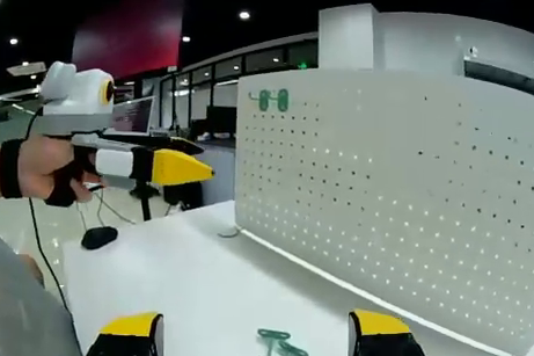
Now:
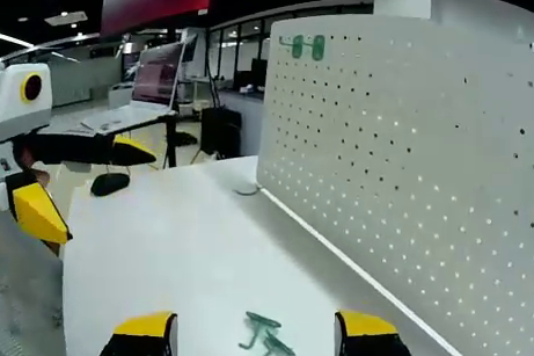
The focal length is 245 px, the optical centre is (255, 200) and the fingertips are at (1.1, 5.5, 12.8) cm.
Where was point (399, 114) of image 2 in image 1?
[358, 148]
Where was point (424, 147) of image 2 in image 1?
[384, 172]
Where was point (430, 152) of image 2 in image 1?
[390, 175]
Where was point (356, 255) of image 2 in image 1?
[337, 271]
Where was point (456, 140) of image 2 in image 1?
[412, 162]
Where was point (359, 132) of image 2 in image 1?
[325, 169]
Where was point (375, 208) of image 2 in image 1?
[347, 228]
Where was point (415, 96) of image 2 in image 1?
[371, 133]
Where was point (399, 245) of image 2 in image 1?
[372, 254]
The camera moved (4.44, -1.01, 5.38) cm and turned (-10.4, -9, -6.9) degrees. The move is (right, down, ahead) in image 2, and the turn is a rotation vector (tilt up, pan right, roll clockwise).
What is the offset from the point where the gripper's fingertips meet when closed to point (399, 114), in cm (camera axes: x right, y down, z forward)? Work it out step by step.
In image 1: (358, 148)
Lens distortion: too large to triangulate
Depth by eye ~ 24.6 cm
Right of the camera ~ 17.4 cm
Down from the camera ~ -10.5 cm
Offset = (right, down, depth) - fingertips = (17.4, -10.5, 24.6) - (1.1, 5.5, 12.8) = (16.3, -16.0, 11.8) cm
Between the fingers? no
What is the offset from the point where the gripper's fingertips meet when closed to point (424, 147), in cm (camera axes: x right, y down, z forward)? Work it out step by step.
In image 1: (384, 172)
Lens distortion: too large to triangulate
Depth by eye ~ 22.8 cm
Right of the camera ~ 19.4 cm
Down from the camera ~ -6.1 cm
Offset = (right, down, depth) - fingertips = (19.4, -6.1, 22.8) - (1.1, 5.5, 12.8) = (18.3, -11.6, 10.0) cm
Between the fingers? no
